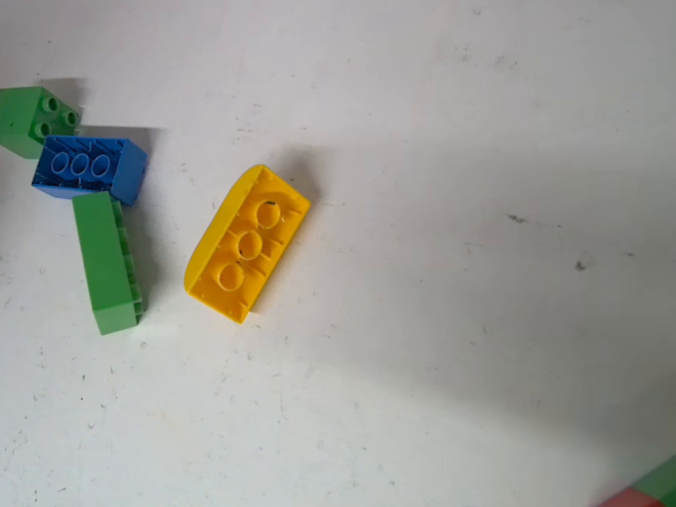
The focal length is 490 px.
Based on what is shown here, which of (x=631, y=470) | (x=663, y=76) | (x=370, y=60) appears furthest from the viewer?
(x=370, y=60)

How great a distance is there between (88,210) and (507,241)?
0.669ft

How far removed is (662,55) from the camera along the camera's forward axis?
0.23m

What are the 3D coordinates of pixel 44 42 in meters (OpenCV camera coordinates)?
(-0.218, -0.146, 0.336)

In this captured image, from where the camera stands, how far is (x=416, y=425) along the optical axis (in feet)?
0.69

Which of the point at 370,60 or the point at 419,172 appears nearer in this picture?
the point at 419,172

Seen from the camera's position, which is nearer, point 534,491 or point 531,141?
point 534,491

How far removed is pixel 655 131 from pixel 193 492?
244 mm

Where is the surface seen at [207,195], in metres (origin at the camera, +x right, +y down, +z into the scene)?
(-0.074, -0.030, 0.264)

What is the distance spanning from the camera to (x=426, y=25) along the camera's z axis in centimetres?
25.8

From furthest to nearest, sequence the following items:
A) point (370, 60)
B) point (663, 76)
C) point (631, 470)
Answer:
point (370, 60)
point (663, 76)
point (631, 470)

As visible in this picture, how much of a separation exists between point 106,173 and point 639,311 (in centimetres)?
25.6

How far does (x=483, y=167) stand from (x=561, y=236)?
4.2 centimetres

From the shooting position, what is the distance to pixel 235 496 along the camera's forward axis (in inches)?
8.57

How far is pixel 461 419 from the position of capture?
0.21 meters

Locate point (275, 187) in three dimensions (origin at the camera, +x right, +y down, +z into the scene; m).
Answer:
(-0.030, -0.028, 0.225)

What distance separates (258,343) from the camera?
0.767ft

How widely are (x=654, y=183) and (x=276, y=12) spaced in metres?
0.20

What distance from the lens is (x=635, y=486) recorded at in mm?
182

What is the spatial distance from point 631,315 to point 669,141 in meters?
0.07

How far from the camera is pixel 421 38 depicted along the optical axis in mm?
257

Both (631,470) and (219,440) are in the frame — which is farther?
(219,440)

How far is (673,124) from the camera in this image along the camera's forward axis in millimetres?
218
